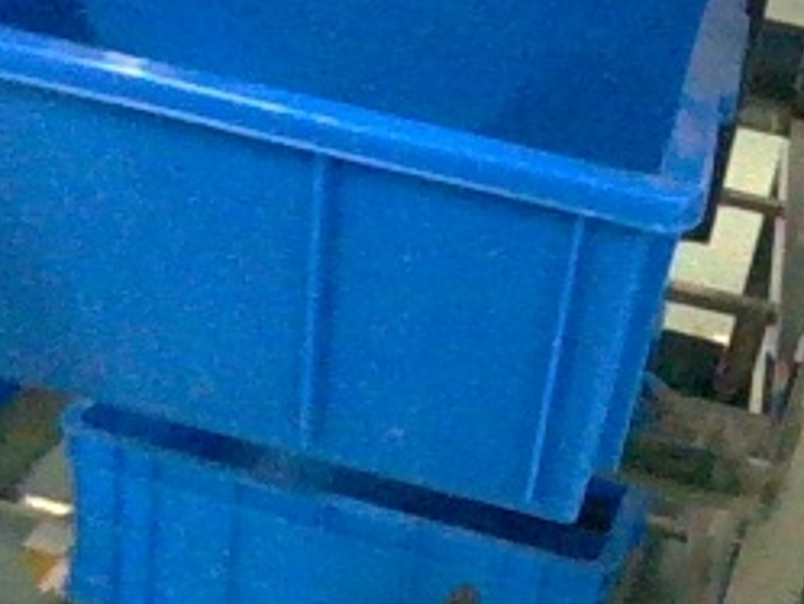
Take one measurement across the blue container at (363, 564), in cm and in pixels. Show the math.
True size ≈ 38.9 cm
Endpoints: (79, 523), (606, 600)
Size in the image = √((606 - 79)² + (600 - 523)²) = 533 px
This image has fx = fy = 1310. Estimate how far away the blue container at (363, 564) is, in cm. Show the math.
Depth = focal length × true size / size in the image = 1310 × 38.9 / 533 = 95.6 cm
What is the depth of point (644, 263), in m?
0.487
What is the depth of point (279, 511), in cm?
91.3
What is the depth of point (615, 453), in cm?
55.9
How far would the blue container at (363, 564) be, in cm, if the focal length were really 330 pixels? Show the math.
Depth = focal length × true size / size in the image = 330 × 38.9 / 533 = 24.1 cm
